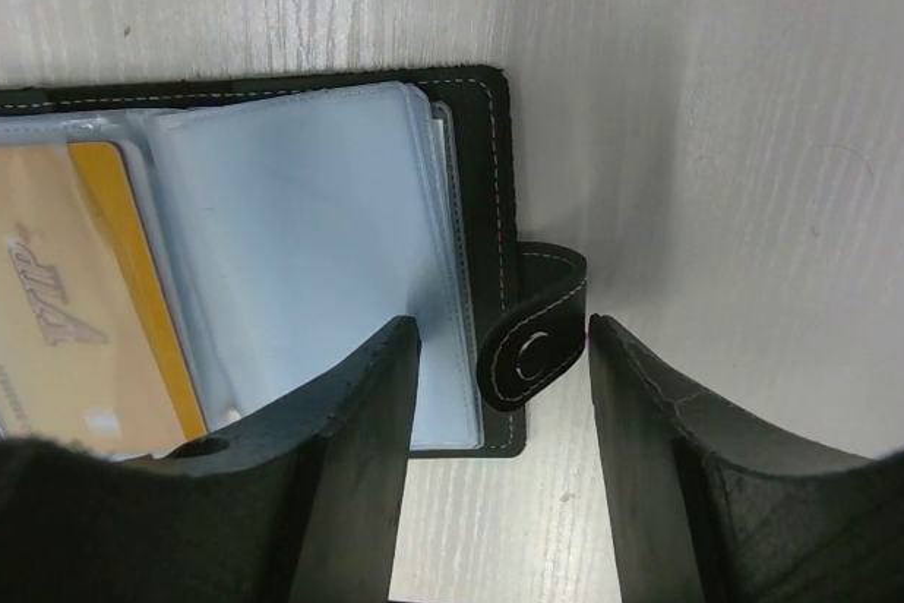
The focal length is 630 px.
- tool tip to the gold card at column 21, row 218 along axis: 0.6 inches
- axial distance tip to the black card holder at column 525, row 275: 0.4 inches
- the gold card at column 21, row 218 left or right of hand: left
